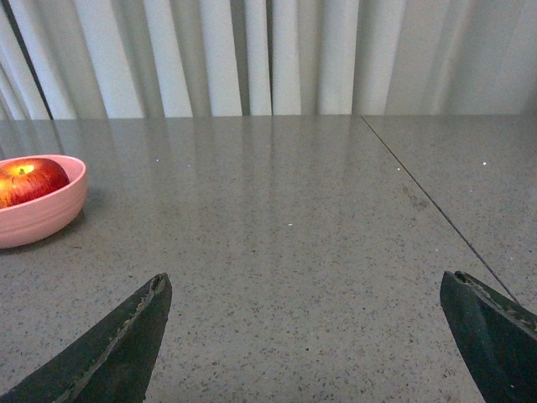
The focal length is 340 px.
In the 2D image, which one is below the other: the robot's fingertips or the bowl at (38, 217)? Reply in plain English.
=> The robot's fingertips appear below the bowl at (38, 217) in the 2D image.
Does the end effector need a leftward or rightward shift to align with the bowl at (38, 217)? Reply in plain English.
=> To bring the tool in line with the bowl at (38, 217), nudge it left.
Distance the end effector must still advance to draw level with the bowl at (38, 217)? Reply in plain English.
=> The approach depth from the fingertips to the bowl at (38, 217) is about 17.6 centimetres.
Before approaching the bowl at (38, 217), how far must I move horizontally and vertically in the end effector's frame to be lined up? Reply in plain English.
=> Aligning the claw with the bowl at (38, 217) in the gripper frame takes 21.6 centimetres to the left and 8.9 centimetres down.
